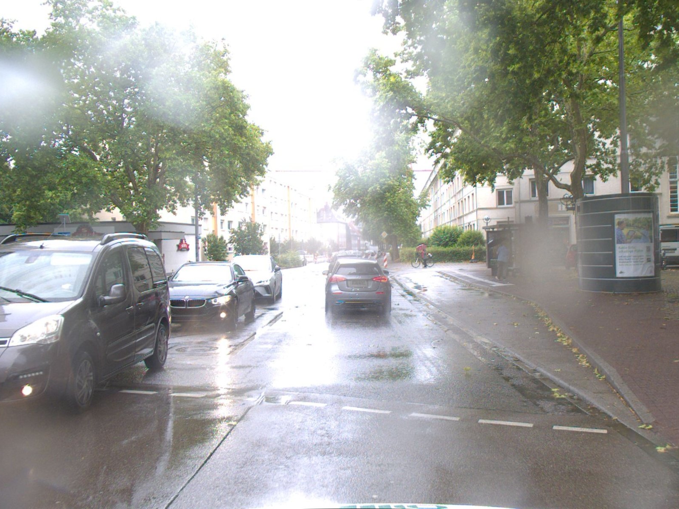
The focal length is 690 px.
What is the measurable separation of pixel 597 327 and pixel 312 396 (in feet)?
23.2

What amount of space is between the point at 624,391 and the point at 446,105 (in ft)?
69.6

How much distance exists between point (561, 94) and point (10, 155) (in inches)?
1460

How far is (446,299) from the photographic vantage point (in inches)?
893

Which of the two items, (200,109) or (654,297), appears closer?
(654,297)

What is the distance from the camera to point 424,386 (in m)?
7.94

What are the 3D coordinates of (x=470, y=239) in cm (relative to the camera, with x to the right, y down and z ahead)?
(1177, -129, 6107)

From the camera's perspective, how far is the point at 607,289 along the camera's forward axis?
19379mm

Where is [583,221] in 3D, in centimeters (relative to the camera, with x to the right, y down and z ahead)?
(739, -96, 2057)

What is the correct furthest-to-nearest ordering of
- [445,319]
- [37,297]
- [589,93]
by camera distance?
[589,93], [445,319], [37,297]

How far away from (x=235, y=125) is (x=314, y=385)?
123 feet

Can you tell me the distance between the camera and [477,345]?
11658 mm

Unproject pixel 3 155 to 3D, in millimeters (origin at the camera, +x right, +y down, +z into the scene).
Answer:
(-22082, -6187, 45606)

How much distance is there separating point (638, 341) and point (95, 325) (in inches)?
302

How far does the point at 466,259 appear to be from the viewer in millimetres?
59537

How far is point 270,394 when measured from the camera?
7.48 m

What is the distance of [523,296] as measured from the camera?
72.7 feet

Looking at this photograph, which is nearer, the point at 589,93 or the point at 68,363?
the point at 68,363

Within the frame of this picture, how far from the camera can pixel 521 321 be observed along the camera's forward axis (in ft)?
49.4

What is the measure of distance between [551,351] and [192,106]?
114ft

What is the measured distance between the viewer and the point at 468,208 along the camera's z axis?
75.2 meters

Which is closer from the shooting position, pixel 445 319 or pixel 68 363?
pixel 68 363

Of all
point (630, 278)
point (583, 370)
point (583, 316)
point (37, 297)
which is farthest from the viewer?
point (630, 278)
